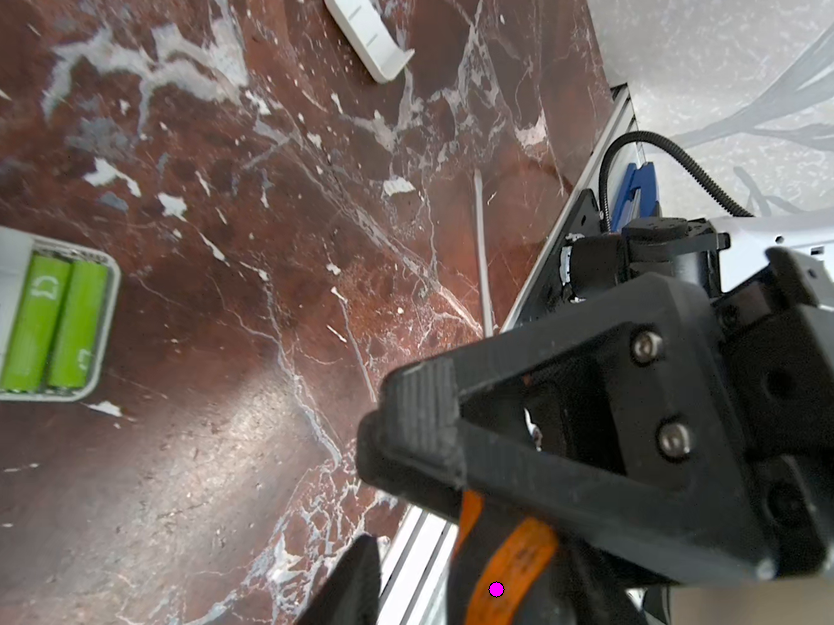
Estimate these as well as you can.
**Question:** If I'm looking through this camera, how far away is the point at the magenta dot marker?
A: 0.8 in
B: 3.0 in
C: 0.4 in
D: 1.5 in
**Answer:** B

